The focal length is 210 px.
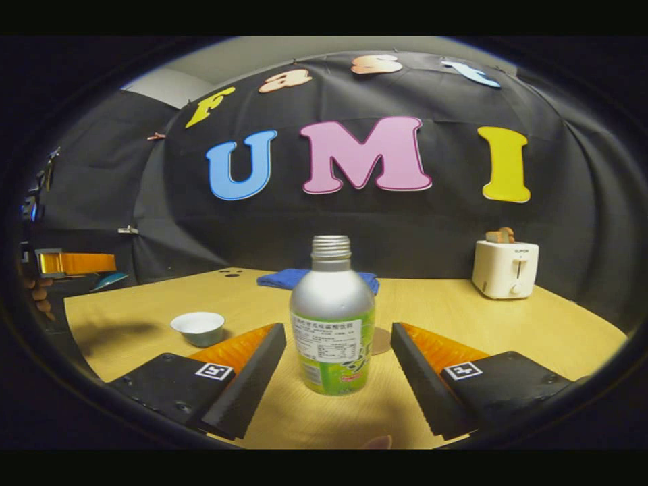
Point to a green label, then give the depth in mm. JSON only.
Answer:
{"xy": [333, 323], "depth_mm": 127}

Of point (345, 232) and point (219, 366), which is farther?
point (345, 232)

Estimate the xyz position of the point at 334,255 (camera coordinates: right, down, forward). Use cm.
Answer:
(0.7, 1.0, 14.3)

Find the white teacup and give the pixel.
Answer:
(198, 326)

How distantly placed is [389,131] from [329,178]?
24.1cm

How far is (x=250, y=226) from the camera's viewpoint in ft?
2.238

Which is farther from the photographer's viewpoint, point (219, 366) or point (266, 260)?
point (266, 260)

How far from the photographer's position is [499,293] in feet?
1.034

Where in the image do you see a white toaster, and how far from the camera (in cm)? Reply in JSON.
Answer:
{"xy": [505, 269], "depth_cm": 31.0}

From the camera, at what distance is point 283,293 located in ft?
1.636

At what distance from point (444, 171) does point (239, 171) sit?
2.126 ft

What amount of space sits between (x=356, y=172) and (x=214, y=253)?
2.240 feet

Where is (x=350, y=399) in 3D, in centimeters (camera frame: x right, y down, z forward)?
(2.3, 17.4, 14.0)

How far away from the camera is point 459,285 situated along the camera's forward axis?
0.460 m

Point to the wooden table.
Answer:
(514, 338)

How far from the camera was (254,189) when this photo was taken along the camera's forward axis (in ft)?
2.045

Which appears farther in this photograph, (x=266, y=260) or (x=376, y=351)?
(x=266, y=260)

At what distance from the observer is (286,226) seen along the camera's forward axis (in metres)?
0.640

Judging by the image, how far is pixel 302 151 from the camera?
55.2cm

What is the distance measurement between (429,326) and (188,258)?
0.895 metres

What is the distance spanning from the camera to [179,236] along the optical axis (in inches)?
26.82
